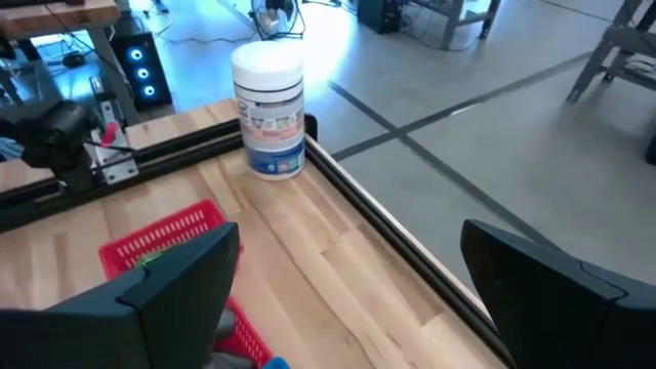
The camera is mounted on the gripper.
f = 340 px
Question: What does the big white-lidded jar measure across? Report lengths in mm. Roughly is fine. Just the number.
Answer: 99

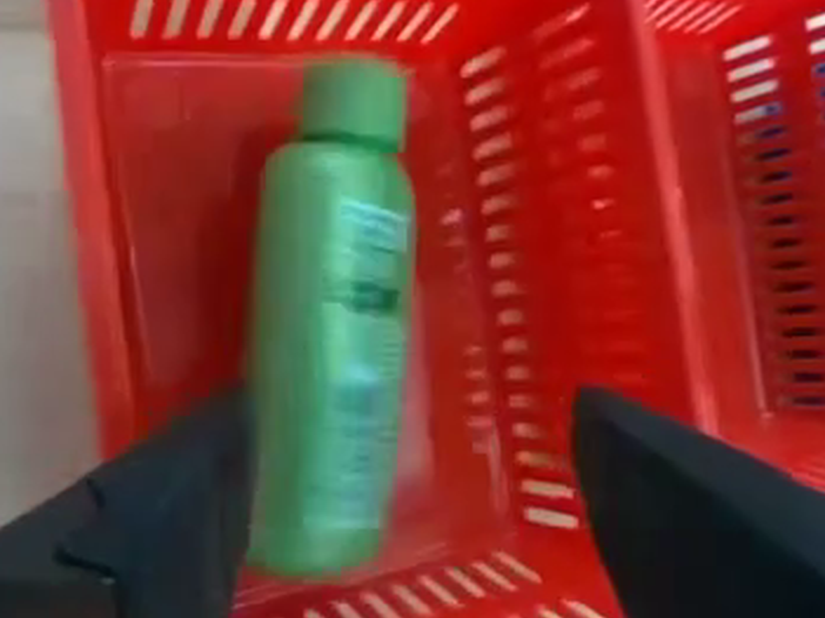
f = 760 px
Question: What does the bright green little bottle measure across? Report lengths in mm. Roughly is fine. Just the number.
Answer: 30

